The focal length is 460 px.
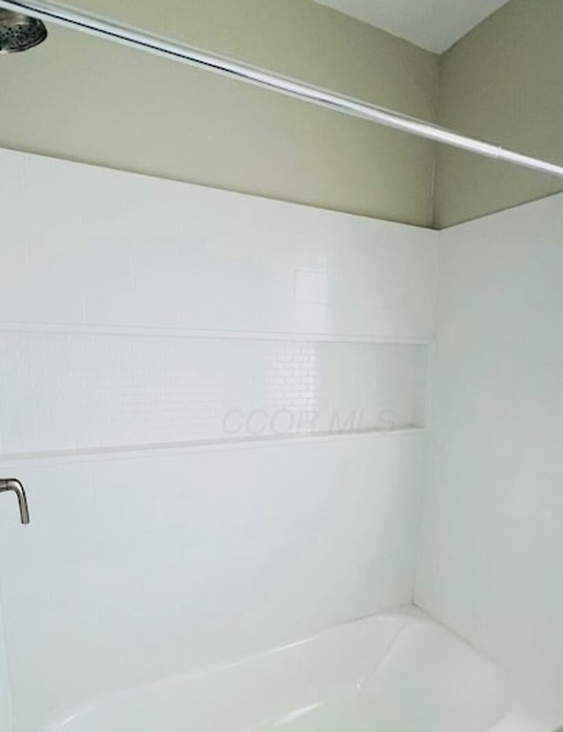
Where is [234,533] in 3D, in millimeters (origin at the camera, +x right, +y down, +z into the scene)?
(-165, 603, 1598)

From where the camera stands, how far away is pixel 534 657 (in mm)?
1400

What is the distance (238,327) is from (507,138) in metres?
1.12

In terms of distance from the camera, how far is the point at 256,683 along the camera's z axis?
1.61 metres

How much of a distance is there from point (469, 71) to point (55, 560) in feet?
7.18

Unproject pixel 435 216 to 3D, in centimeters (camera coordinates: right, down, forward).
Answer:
(64, -60, 196)

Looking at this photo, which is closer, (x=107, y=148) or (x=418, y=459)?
(x=107, y=148)

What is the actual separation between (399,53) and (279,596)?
2.11 meters

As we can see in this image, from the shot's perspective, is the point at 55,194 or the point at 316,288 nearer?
the point at 55,194

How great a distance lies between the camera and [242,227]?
158 cm

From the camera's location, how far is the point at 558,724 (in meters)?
1.24

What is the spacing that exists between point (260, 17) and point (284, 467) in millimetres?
1498

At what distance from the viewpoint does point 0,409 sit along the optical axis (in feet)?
4.38

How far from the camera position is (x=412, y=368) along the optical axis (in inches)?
77.6

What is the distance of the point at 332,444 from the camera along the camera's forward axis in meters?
1.75

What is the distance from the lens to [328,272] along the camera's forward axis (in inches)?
67.5

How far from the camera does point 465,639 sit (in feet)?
5.47

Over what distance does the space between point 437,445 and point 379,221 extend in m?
0.91

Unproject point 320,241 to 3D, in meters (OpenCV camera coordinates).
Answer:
(0.14, -0.43, 1.70)

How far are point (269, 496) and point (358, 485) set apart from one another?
384mm

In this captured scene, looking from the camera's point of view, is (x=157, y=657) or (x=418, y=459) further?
(x=418, y=459)
